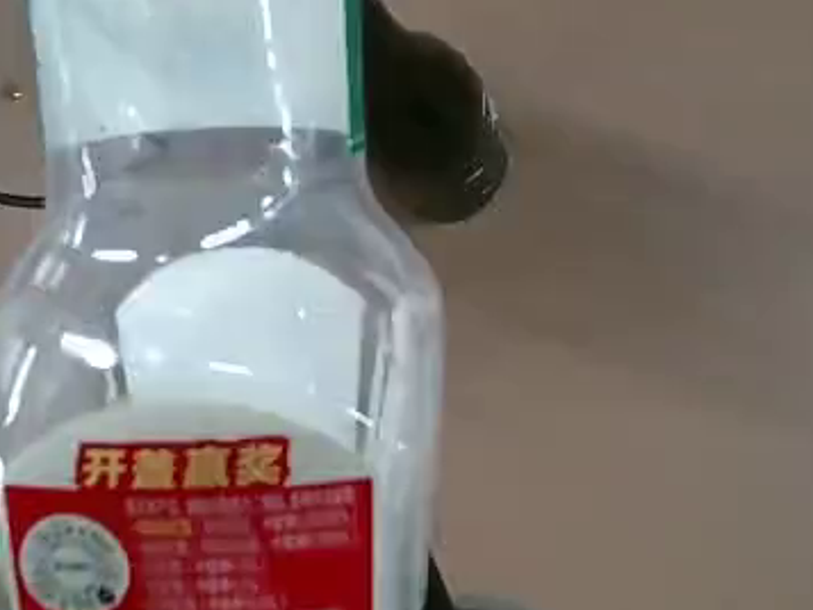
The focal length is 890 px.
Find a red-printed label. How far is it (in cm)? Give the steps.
Location: (187, 581)
Edges: (19, 579), (372, 570)
Apparent size = √((372 − 19)² + (579 − 570)²) = 353 px
True size ≈ 3.9 cm
Distance = focal length × true size / apparent size = 890 × 3.9 / 353 = 9.8 cm
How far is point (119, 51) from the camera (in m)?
0.101
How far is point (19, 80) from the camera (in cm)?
77.5
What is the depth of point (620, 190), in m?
0.591
